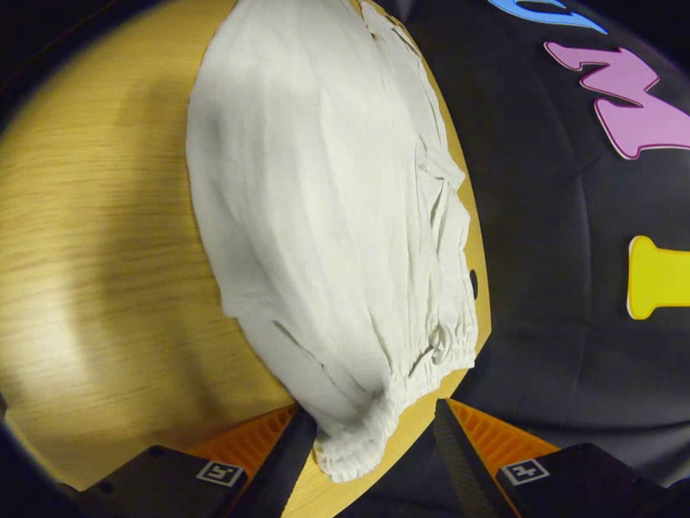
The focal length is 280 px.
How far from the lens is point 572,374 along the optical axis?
361mm

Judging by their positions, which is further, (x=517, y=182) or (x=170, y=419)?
(x=517, y=182)

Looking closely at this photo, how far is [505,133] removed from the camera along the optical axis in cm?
44.2

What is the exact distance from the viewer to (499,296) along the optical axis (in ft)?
1.720

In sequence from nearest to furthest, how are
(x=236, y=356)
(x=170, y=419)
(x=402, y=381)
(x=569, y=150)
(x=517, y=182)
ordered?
(x=170, y=419) < (x=236, y=356) < (x=402, y=381) < (x=569, y=150) < (x=517, y=182)

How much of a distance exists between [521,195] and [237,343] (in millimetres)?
552

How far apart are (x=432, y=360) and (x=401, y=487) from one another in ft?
1.548

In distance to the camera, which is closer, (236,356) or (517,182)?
(236,356)

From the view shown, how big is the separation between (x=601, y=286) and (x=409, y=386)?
441 mm

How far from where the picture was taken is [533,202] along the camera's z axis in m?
0.430

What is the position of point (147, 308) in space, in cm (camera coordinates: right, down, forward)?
(-7.5, 1.8, 8.1)

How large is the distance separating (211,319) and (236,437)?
0.057 meters

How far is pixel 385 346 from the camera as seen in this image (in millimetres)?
162

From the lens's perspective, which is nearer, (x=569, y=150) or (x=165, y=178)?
(x=165, y=178)

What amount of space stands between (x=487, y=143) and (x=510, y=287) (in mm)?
356

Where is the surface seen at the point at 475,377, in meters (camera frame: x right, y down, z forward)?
(0.294, 0.299, 0.514)

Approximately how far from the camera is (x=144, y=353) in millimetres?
76

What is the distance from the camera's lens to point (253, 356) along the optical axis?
0.362ft

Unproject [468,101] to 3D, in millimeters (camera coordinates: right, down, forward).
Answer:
(266, -421, 487)

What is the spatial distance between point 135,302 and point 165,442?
0.064 meters

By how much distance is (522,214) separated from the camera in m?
0.455

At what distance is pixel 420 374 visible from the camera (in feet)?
0.634

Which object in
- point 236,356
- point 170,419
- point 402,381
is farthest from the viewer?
point 402,381
